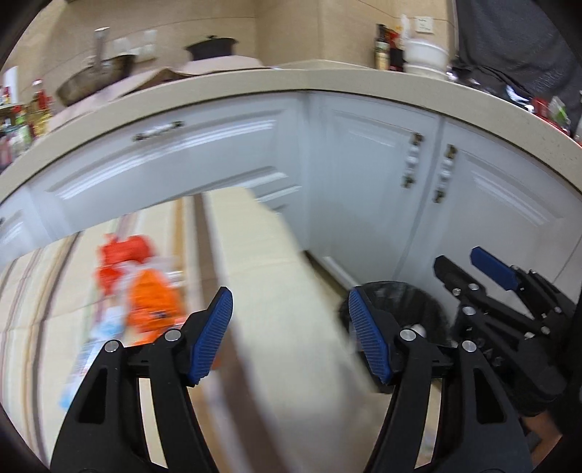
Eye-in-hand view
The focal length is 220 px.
Pick the farther one: the spot at (382, 147) or the spot at (470, 227).
Answer: the spot at (382, 147)
what depth is the spot at (283, 89) at
Report lengths in centimeters. Write numbers in words.
Answer: fifty centimetres
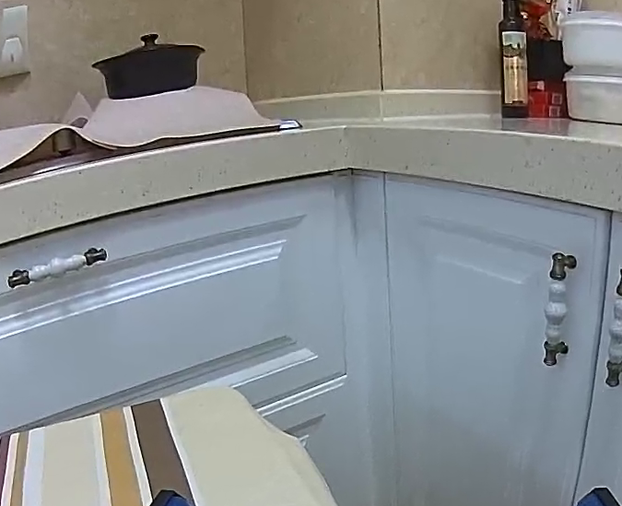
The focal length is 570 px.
what depth is the spot at (18, 384) at
Report lengths in centimeters. Write numbers in words.
Answer: sixty centimetres
